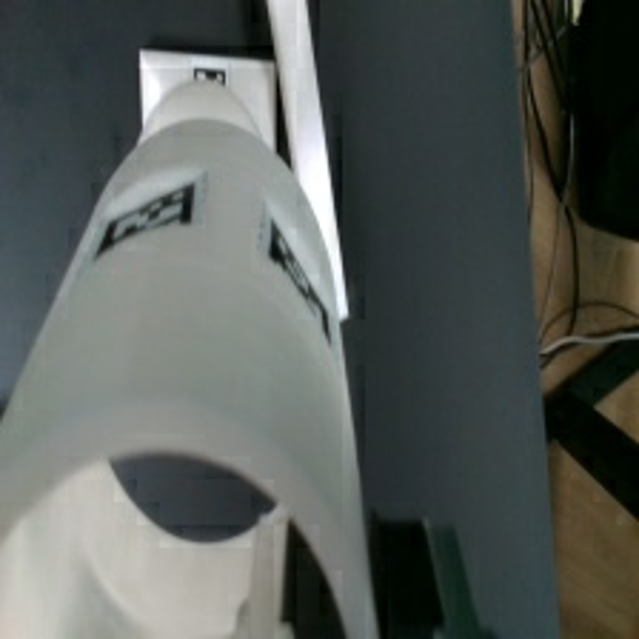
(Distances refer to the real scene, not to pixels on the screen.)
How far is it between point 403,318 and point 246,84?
0.153m

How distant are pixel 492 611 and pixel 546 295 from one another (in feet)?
3.111

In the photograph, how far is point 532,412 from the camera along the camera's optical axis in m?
0.389

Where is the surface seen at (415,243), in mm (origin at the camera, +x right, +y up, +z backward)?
(70, 31, -347)

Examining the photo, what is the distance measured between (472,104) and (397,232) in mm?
79

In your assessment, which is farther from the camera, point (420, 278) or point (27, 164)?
point (420, 278)

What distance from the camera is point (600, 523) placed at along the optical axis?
4.444 feet

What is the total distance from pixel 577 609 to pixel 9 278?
1.555 m

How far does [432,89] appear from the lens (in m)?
0.335

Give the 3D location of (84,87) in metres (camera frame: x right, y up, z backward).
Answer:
(-0.152, 0.081, -0.286)

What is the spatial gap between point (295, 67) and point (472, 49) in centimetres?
14.2

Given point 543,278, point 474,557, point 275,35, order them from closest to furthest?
point 275,35, point 474,557, point 543,278

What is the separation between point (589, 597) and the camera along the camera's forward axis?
1.385 m

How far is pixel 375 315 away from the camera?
0.347 m

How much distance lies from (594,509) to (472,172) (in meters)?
1.269

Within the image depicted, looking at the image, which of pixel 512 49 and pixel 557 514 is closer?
pixel 512 49

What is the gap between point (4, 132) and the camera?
28.0cm

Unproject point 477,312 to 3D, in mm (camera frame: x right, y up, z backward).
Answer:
(125, 1, -366)

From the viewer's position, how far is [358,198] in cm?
33.3

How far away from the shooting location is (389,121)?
33.1 cm

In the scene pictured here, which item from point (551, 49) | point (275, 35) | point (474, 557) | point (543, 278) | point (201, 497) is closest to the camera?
point (275, 35)

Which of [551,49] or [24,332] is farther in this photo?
[551,49]

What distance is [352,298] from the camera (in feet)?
1.119
